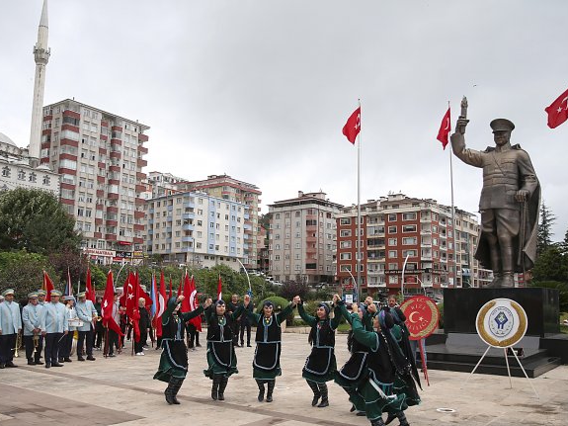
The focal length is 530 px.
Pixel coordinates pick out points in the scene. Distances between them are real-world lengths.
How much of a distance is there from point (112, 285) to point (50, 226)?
28658 mm

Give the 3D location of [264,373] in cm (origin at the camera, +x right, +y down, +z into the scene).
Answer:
(-35, 280, 918)

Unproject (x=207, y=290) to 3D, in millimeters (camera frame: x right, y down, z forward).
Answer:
(-7204, 7292, 49593)

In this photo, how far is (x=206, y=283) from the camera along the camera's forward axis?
51646 millimetres

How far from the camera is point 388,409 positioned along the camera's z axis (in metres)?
7.19

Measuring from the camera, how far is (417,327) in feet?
36.0

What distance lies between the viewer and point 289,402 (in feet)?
30.2

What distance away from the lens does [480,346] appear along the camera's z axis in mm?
14214

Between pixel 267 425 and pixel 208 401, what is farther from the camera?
pixel 208 401

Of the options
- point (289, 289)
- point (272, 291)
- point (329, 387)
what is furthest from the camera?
point (272, 291)

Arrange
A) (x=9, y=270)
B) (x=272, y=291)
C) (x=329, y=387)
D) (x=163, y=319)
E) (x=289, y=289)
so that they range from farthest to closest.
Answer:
(x=272, y=291) → (x=289, y=289) → (x=9, y=270) → (x=329, y=387) → (x=163, y=319)

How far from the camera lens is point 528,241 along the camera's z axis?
1469cm

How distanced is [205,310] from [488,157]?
980cm

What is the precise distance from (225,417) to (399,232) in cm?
7397

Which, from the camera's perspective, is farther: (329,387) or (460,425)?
(329,387)

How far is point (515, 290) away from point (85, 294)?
39.5 feet

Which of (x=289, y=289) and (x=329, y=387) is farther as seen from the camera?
(x=289, y=289)

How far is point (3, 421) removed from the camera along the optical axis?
7.38 metres

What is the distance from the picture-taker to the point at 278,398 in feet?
31.5

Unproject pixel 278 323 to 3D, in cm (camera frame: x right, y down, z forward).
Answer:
(-11, 199, 947)

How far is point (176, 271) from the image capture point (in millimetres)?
52944

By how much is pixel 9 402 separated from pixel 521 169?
537 inches

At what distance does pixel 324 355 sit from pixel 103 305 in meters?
9.35
